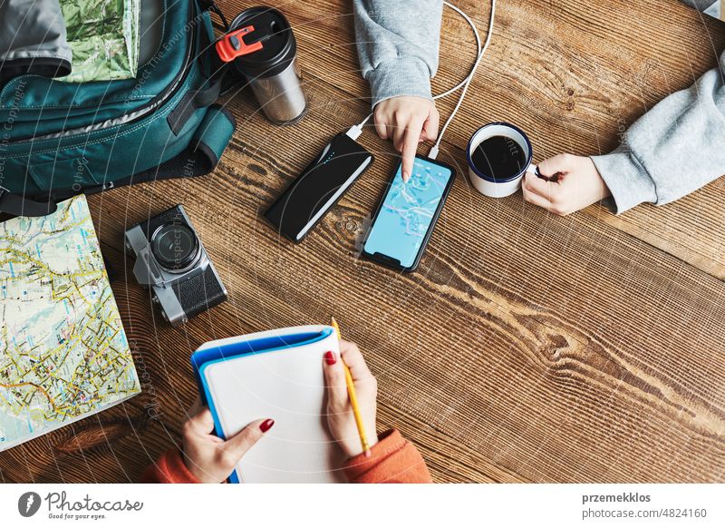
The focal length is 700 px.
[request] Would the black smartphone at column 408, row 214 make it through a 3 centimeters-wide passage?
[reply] No.
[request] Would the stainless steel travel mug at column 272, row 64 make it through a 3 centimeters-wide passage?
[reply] No.
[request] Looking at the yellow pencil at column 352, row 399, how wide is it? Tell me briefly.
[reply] 0.6 centimeters wide.
